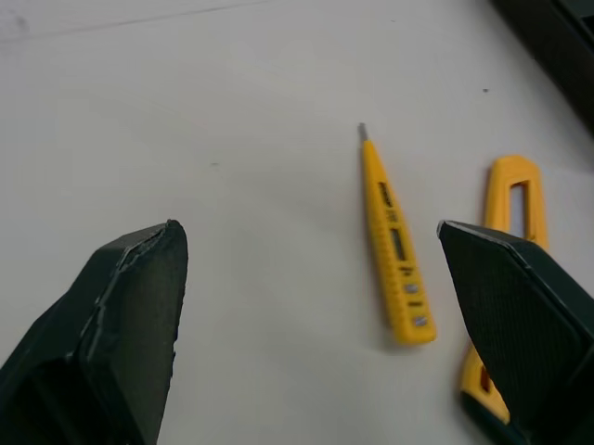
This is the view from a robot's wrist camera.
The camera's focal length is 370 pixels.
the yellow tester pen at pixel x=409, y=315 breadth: 1.7 centimeters
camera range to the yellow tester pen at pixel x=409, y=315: 14.9 centimeters
